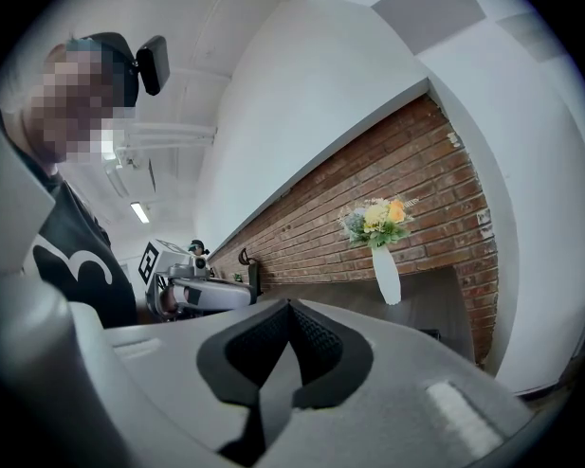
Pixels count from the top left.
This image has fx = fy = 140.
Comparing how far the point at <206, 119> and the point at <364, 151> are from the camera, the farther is the point at <206, 119>.
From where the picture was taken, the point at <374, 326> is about 63 mm away.
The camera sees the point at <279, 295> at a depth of 982 mm.
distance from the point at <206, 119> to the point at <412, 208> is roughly 2540 mm
